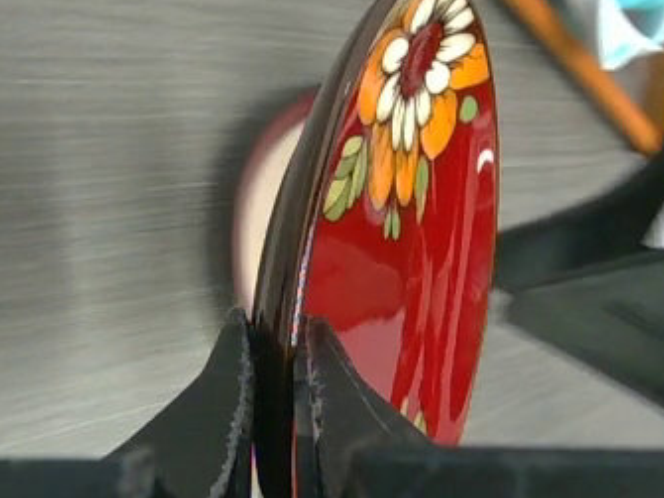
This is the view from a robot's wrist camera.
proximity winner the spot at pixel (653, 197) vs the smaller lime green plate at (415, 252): no smaller lime green plate in view
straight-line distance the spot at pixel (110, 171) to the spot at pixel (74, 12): 7.5cm
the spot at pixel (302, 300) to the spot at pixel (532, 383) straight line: 47.8cm
